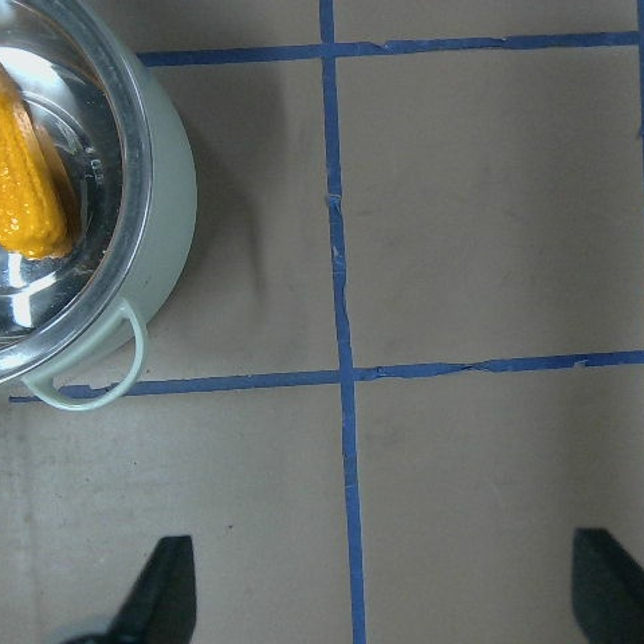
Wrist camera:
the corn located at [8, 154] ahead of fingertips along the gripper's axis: 0.222 m
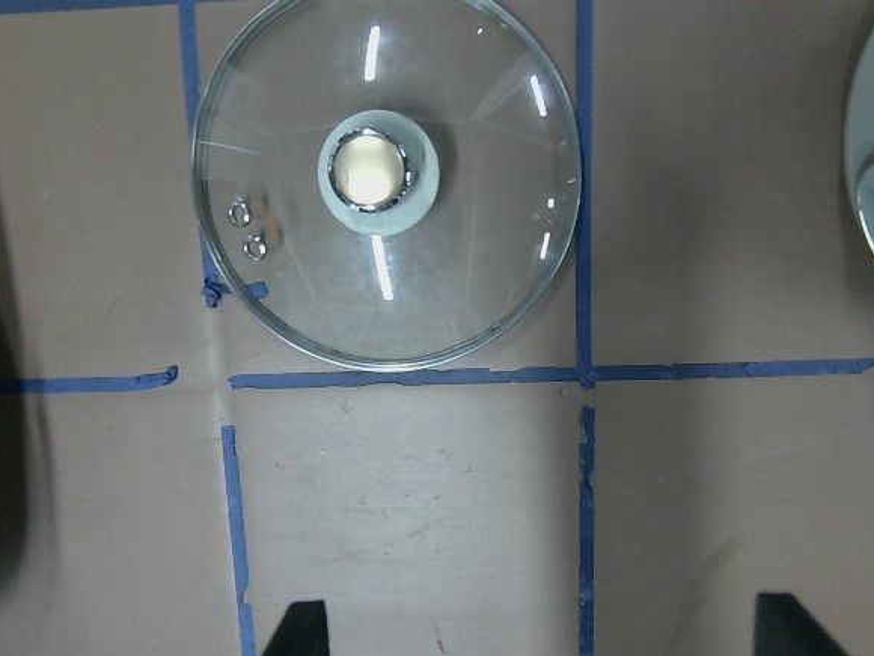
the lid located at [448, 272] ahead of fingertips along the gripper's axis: 0.294 m
